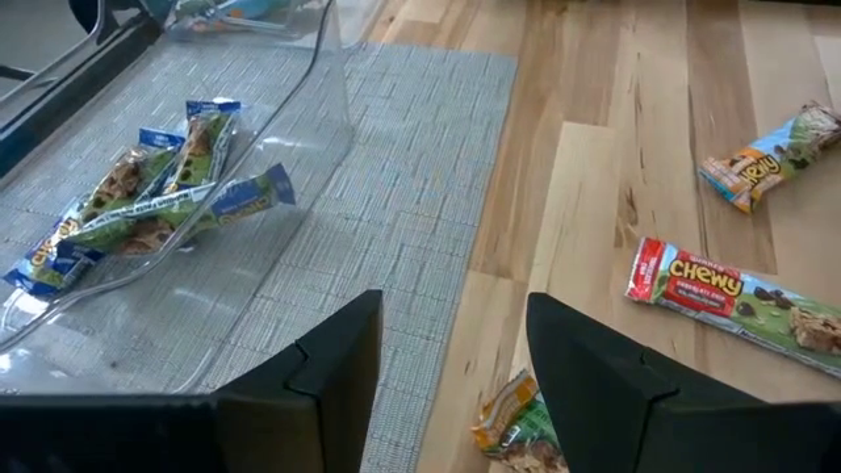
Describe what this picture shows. An open black gripper is above a wooden surface with several wrapped snack bars lying on it, next to a clear plastic bin on a grey woven mat that has more blue-ended bars inside.
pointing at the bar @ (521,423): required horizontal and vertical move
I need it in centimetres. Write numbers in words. right by three centimetres, then down by nine centimetres
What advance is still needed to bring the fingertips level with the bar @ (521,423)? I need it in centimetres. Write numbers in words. six centimetres
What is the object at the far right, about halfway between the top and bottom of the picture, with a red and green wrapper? A Chewy granola bar
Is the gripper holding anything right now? No, its fingers are open with nothing held between them.
